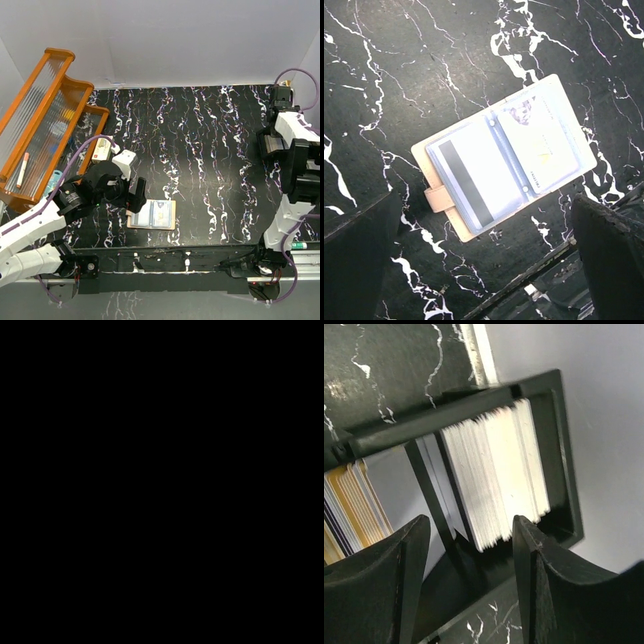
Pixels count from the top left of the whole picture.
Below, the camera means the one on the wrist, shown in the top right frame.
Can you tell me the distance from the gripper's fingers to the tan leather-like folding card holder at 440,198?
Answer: Approximately 118mm.
